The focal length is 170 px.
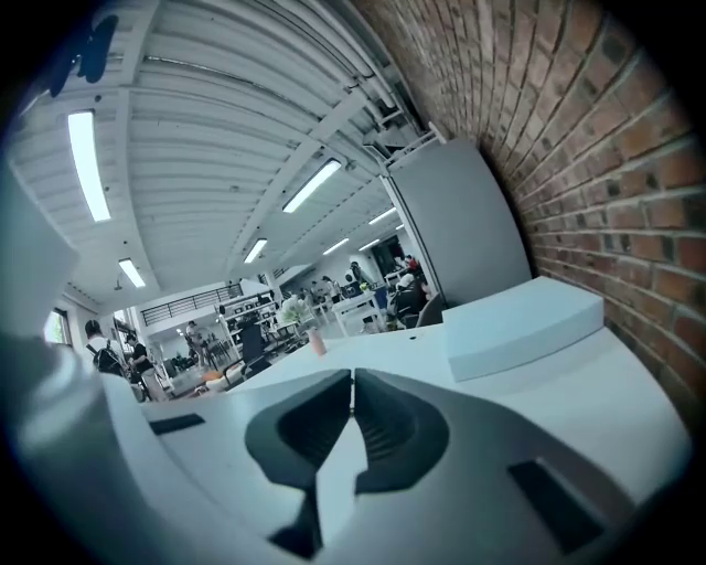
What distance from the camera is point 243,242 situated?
3.330m

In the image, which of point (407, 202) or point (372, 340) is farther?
point (407, 202)

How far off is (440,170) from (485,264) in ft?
1.842

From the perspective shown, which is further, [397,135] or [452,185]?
[397,135]

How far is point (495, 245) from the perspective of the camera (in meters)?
0.698

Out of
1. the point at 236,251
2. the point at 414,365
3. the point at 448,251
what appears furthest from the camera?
the point at 236,251

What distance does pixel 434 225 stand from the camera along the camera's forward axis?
0.848 metres

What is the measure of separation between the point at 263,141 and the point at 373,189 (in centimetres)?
276.1

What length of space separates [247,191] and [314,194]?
1347 mm

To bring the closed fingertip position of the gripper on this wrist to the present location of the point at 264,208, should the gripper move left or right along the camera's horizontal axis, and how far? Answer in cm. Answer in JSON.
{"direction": "left", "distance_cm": 155.9}

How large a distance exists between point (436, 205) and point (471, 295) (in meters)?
0.532

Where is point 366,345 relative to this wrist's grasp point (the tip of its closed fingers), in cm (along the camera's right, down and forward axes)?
(6.1, 19.1, 54.7)

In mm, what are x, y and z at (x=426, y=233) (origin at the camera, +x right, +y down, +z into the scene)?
(413, -296, 882)

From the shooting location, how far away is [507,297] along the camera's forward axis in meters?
0.351

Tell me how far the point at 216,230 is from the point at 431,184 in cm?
359.6

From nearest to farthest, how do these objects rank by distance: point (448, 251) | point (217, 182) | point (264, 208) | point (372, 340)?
point (372, 340), point (448, 251), point (217, 182), point (264, 208)

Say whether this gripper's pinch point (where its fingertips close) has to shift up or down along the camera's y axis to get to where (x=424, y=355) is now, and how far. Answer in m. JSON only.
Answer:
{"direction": "down", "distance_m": 0.137}

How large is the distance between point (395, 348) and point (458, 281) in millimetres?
591

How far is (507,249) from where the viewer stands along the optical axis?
667mm

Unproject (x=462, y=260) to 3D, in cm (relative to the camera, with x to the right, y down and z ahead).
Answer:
(59.2, -13.4, 80.8)

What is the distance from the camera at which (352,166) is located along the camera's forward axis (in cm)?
208.1

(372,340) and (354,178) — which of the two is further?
(354,178)

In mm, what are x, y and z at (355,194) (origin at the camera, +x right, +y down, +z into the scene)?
(58, -2147, 3668)

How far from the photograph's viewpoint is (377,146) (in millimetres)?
1983

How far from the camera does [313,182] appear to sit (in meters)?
2.159

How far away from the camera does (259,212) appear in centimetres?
266.9

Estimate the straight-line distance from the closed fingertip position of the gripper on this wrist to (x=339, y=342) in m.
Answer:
0.772
